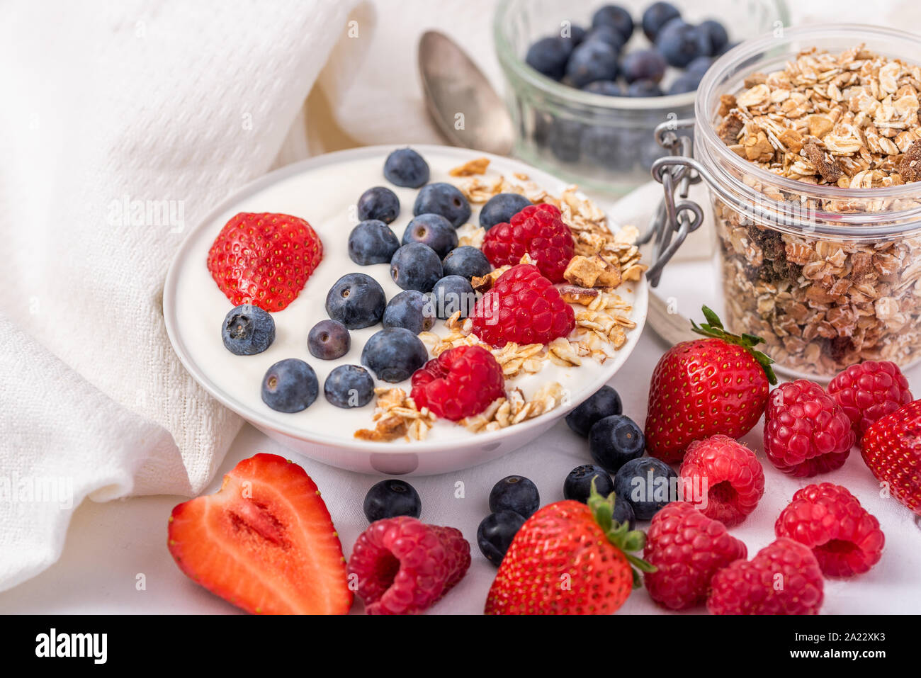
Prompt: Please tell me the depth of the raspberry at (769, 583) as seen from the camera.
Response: About 0.294 metres from the camera.

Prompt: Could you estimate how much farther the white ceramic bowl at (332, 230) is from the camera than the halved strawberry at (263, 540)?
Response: I'd say 0.053 metres.

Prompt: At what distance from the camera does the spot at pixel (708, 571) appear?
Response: Its depth is about 0.302 metres.

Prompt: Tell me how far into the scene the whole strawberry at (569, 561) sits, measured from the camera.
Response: Approximately 0.291 metres.

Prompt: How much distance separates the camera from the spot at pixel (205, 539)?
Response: Roughly 0.312 metres from the viewpoint.

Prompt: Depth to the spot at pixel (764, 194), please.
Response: That's 0.340 metres.

